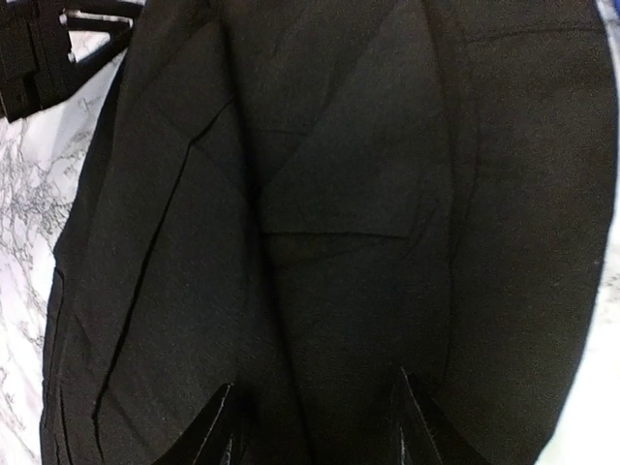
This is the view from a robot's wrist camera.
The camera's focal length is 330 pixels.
To center on the black cloth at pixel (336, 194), the arm must translate right.
To line the gripper up with the black cloth in its own frame, it must move 49 mm up.
To be level with the black cloth, the gripper must still advance 46 mm.
